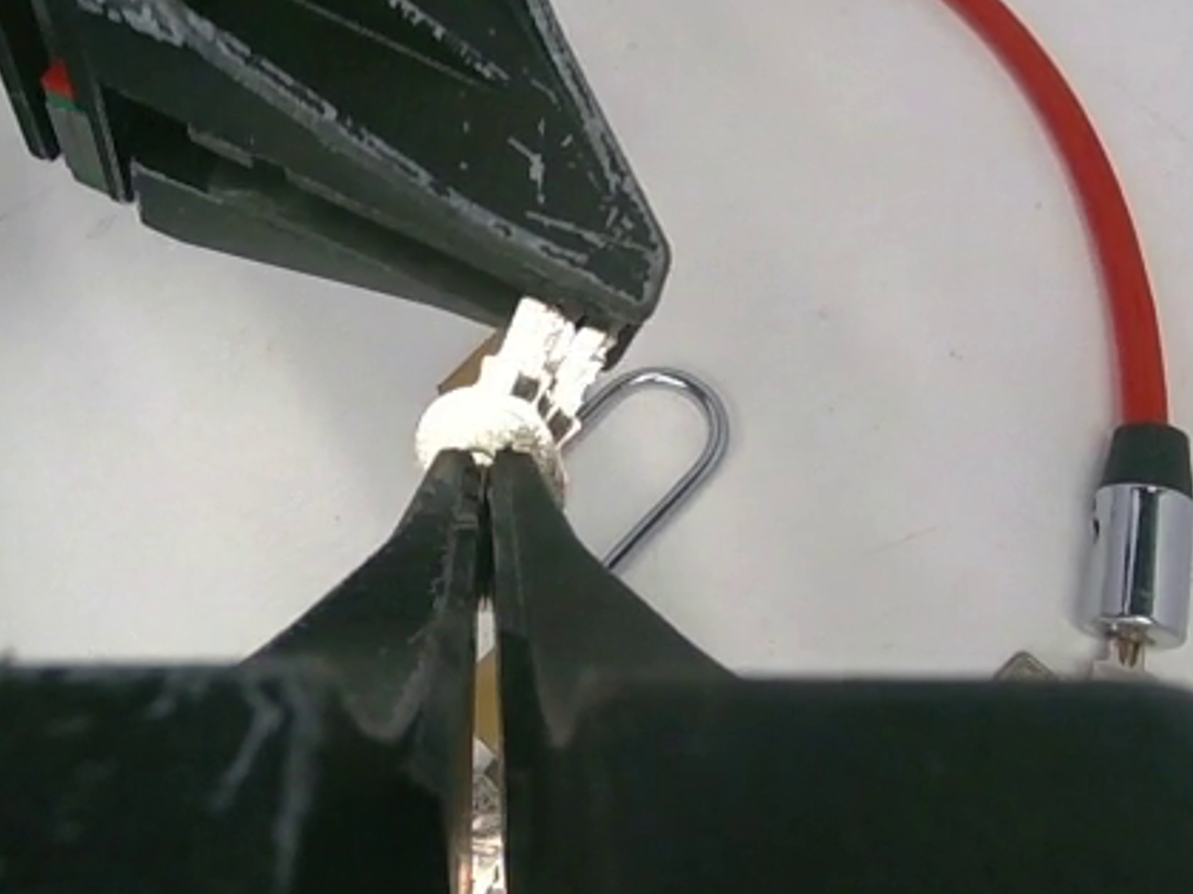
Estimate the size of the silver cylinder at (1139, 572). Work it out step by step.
Actual span: about 4.2 cm
Endpoints: (1135, 638), (1146, 485)
Span in the image = sqrt((1146 - 1135)^2 + (638 - 485)^2) = 153 px
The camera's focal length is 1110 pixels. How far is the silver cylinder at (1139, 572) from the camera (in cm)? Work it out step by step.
Depth = focal length * actual span / span in the image = 1110 * 4.2 / 153 = 30.5 cm
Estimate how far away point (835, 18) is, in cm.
41.7
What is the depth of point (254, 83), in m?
0.133
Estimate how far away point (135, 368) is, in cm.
39.1
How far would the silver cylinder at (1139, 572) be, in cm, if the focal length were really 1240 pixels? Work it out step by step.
Depth = focal length * actual span / span in the image = 1240 * 4.2 / 153 = 34.0 cm
